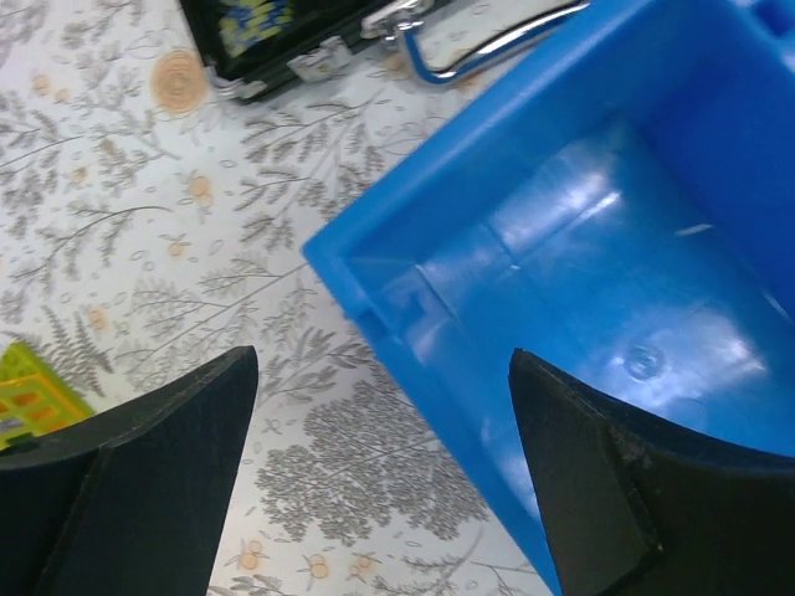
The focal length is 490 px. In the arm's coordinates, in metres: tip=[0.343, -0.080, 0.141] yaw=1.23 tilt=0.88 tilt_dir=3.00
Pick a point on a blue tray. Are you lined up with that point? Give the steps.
Blue tray: pixel (594, 222)
Spot straight below the gripper: (392, 356)
Error right in the picture ≈ 0.081 m
Error up in the picture ≈ 0.057 m
Picture right, in the arm's axes = (cos(yaw), sin(yaw)) = (cos(1.23), sin(1.23)) = (0.334, 0.942)
Picture up, in the arm's axes = (-sin(yaw), cos(yaw)) = (-0.942, 0.334)
Move = error right × picture right + error up × picture up = 0.081 × (0.334, 0.942) + 0.057 × (-0.942, 0.334) = (-0.027, 0.095) m
New position = tip + move = (0.343, -0.080) + (-0.027, 0.095) = (0.316, 0.015) m
Length of the move = √((-0.027)² + 0.095²) = 0.099 m
Lined up (within 0.02 m)? 0.099 ≥ 0.02, so no
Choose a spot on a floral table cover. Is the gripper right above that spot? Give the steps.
Floral table cover: pixel (162, 204)
Spot straight below the gripper: (392, 356)
Error right in the picture ≈ -0.174 m
Error up in the picture ≈ 0.076 m
Picture right, in the arm's axes = (cos(yaw), sin(yaw)) = (cos(1.23), sin(1.23)) = (0.334, 0.942)
Picture up, in the arm's axes = (-sin(yaw), cos(yaw)) = (-0.942, 0.334)
Move = error right × picture right + error up × picture up = -0.174 × (0.334, 0.942) + 0.076 × (-0.942, 0.334) = (-0.130, -0.139) m
New position = tip + move = (0.343, -0.080) + (-0.130, -0.139) = (0.213, -0.219) m
Length of the move = √((-0.130)² + (-0.139)²) = 0.190 m
Lined up (within 0.02 m)? 0.190 ≥ 0.02, so no
